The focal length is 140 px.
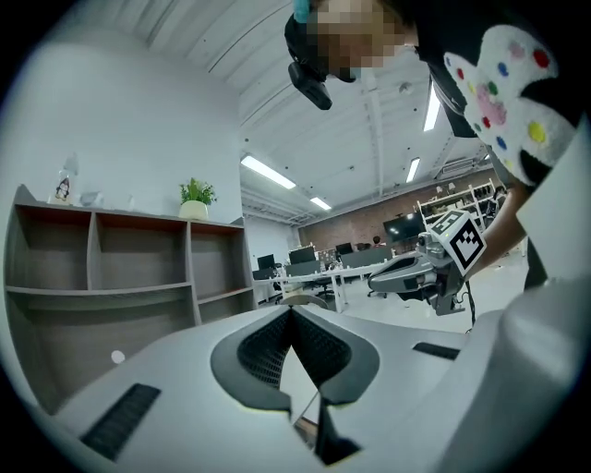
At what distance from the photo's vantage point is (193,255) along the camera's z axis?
510 mm

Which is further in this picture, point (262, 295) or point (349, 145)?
point (262, 295)

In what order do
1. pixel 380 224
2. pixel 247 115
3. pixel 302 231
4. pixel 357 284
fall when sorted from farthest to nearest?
pixel 302 231, pixel 380 224, pixel 357 284, pixel 247 115

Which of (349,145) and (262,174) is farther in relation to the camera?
(349,145)

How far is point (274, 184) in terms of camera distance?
3.10m

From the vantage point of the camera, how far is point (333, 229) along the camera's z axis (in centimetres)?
511.3

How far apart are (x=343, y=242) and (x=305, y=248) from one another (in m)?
2.67

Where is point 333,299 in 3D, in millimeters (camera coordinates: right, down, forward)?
(840, 1330, 2819)

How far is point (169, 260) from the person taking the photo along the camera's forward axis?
1.386ft

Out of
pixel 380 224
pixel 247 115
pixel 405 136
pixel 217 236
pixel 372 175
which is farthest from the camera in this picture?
pixel 380 224

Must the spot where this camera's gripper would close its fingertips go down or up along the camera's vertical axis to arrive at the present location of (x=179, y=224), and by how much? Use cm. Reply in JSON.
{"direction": "up", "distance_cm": 10.5}

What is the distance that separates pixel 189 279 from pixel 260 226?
4.08 meters

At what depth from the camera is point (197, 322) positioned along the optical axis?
365 millimetres

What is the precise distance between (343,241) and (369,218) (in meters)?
1.27

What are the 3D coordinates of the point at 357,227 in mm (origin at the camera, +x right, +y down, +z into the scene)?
(2245, -388, 4723)

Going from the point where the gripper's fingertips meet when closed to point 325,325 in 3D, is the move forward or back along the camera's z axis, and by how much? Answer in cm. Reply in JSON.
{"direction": "back", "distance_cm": 3.3}

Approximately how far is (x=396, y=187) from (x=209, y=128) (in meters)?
5.44

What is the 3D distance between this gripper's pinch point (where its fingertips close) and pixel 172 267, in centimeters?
57.5

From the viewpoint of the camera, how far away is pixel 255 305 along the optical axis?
1.903ft

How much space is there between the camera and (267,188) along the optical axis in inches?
126.28

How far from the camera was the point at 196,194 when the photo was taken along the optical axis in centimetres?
45.9

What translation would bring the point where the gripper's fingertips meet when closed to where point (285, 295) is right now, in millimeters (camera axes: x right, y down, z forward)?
(-204, 1150, 2718)

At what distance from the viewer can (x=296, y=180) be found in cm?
317.1

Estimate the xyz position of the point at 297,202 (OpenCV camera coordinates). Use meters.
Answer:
(0.085, -1.102, 4.197)

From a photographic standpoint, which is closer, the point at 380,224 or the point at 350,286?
the point at 350,286

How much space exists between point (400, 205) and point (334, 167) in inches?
119.10

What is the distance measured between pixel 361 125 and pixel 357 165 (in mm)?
1173
